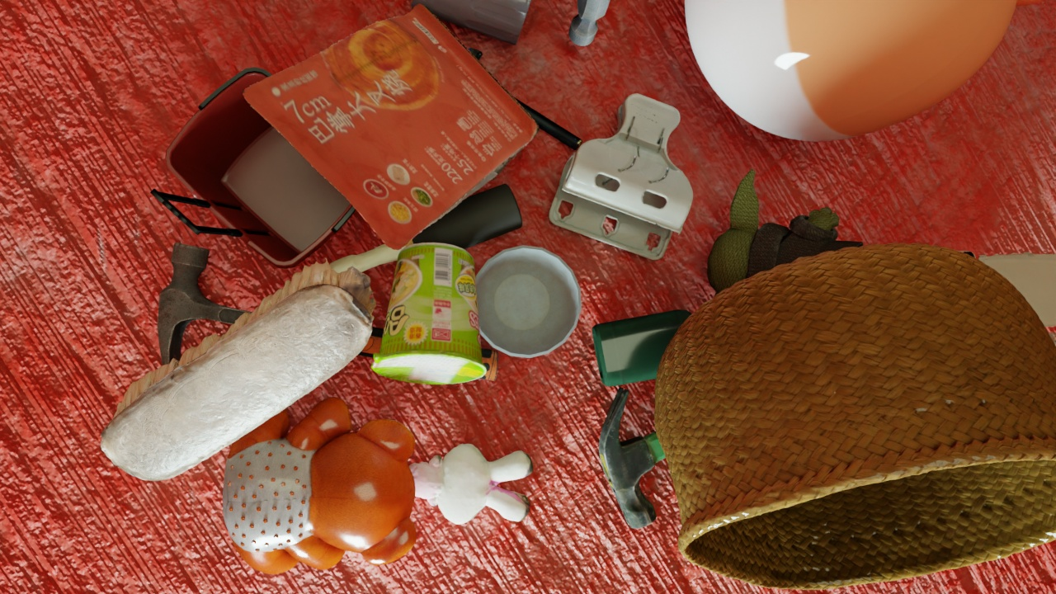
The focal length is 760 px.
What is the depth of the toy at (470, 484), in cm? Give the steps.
Endpoints: (412, 475), (532, 468)
Physical span: about 11.5 cm
Span in the image = sqrt((532 - 412)^2 + (475 - 468)^2) = 120 px
Distance = focal length * physical span / span in the image = 760 * 11.5 / 120 = 72.8 cm
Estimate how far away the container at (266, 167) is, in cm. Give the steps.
Endpoints: (200, 103), (315, 248)
Physical span: about 15.3 cm
Span in the image = sqrt((315 - 200)^2 + (248 - 103)^2) = 185 px
Distance = focal length * physical span / span in the image = 760 * 15.3 / 185 = 62.9 cm
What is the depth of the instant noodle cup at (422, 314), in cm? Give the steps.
Endpoints: (429, 243), (429, 384)
Physical span: about 12.5 cm
Span in the image = 384 - 243 = 141 px
Distance = focal length * physical span / span in the image = 760 * 12.5 / 141 = 67.4 cm
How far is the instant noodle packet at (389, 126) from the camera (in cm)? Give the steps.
Endpoints: (329, 46), (469, 194)
Physical span: about 17.0 cm
Span in the image = sqrt((469 - 329)^2 + (194 - 46)^2) = 204 px
Distance = focal length * physical span / span in the image = 760 * 17.0 / 204 = 63.3 cm
